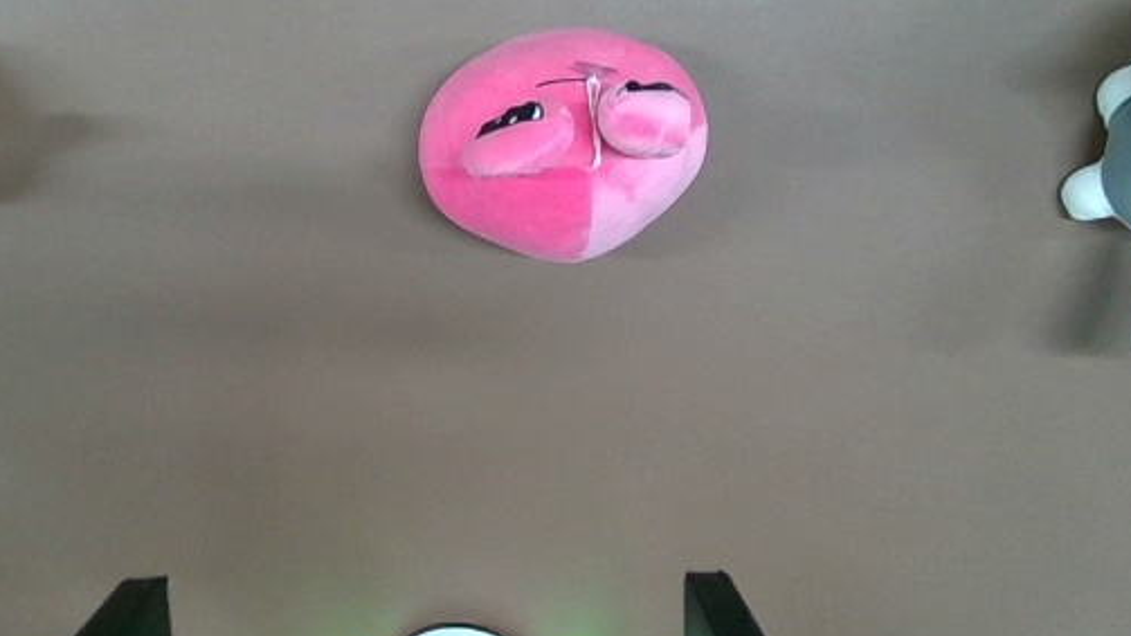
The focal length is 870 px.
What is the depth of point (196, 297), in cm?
71.1
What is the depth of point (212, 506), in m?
0.76
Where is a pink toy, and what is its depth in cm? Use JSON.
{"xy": [563, 138], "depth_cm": 47.4}
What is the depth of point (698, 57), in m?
0.63
